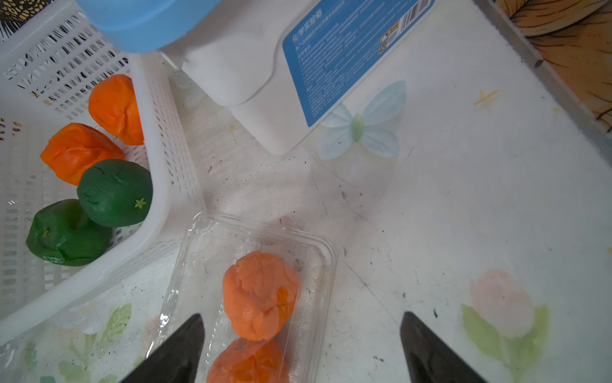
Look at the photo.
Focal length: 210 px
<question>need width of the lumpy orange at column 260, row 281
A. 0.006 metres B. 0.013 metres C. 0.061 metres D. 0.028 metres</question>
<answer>C</answer>
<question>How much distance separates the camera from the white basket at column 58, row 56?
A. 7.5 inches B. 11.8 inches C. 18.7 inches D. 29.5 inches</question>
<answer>B</answer>
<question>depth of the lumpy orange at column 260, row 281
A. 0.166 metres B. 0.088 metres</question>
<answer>A</answer>
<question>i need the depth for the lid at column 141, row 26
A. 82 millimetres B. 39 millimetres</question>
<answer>A</answer>
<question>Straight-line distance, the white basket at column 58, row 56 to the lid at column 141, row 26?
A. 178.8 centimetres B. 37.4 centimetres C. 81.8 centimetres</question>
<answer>B</answer>
